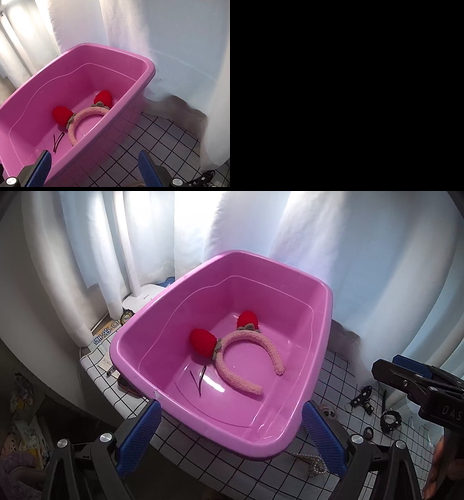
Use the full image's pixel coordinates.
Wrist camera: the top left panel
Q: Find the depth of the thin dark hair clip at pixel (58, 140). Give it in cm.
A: 39.0 cm
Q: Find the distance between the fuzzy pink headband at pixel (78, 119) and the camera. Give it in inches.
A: 16.1 in
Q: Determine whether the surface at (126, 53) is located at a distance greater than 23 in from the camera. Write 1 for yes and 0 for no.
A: 0
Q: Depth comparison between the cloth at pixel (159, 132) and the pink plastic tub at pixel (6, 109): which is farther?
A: the cloth
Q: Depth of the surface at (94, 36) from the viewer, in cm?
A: 38.7 cm
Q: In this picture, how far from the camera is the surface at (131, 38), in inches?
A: 11.5 in
